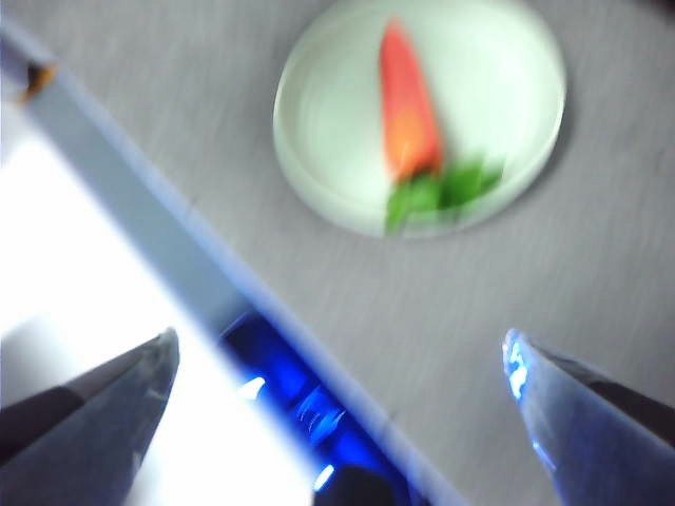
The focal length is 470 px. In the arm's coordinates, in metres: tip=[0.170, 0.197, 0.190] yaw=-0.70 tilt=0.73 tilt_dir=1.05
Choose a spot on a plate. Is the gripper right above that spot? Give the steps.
Plate: at (507, 74)
Going straight down, the gripper lands at: (388, 388)
Error right in the image ≈ 0.091 m
Error up in the image ≈ 0.213 m
Image right, in the arm's axes = (cos(yaw), sin(yaw)) = (cos(-0.70), sin(-0.70)) = (0.765, -0.644)
Image up, in the arm's axes = (-sin(yaw), cos(yaw)) = (0.644, 0.765)
Move = error right · image right + error up · image up = 0.091 · (0.765, -0.644) + 0.213 · (0.644, 0.765) = (0.207, 0.104) m
New position = tip + move = (0.170, 0.197) + (0.207, 0.104) = (0.377, 0.301) m
Length of the move = √(0.207² + 0.104²) = 0.232 m
Lined up (within 0.02 m)? 0.232 ≥ 0.02, so no
